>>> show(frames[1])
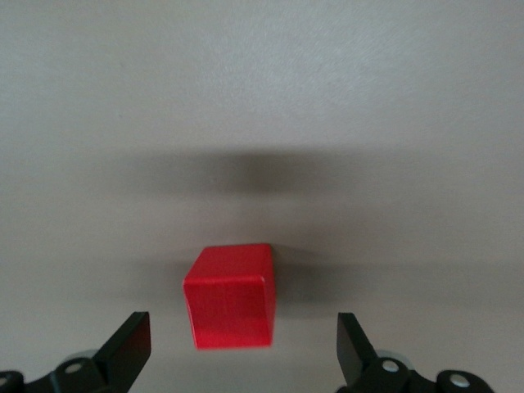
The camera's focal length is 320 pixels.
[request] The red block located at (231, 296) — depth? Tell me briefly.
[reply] I'd estimate 18.4 centimetres.
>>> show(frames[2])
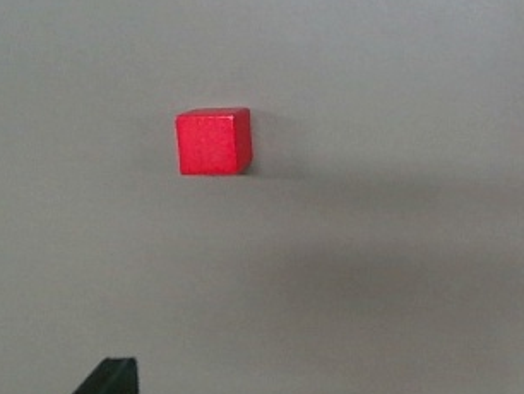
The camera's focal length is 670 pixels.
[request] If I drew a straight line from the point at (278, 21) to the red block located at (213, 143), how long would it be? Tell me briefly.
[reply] 11.8 centimetres or so.
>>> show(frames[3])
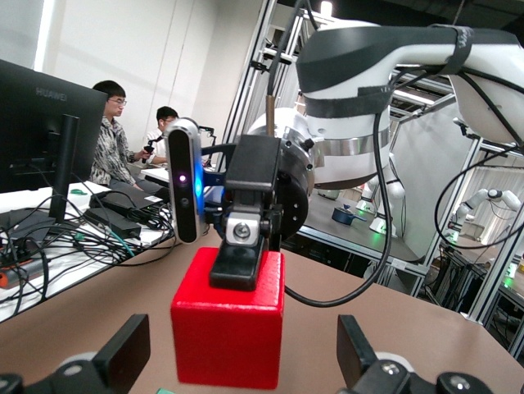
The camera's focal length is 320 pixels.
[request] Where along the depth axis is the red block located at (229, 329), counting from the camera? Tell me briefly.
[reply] Close to 17.6 centimetres.
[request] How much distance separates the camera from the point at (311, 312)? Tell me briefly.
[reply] About 91.0 centimetres.
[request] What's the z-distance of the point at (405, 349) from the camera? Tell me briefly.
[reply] Roughly 86.4 centimetres from the viewpoint.
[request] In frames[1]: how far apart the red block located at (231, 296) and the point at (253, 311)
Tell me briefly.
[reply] 1.6 centimetres or so.
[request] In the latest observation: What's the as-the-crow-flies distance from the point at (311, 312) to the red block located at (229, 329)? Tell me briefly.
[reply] Looks like 79.0 centimetres.
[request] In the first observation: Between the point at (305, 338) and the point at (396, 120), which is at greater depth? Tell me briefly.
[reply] It's the point at (305, 338).
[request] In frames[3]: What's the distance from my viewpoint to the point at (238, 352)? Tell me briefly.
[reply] About 18.2 centimetres.
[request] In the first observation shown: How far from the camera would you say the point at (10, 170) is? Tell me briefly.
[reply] The camera is 22.3 centimetres from the point at (10, 170).
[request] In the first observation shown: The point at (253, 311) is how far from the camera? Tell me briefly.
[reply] Looks like 18.6 centimetres.
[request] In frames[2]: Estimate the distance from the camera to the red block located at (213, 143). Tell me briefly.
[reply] Close to 54.9 centimetres.
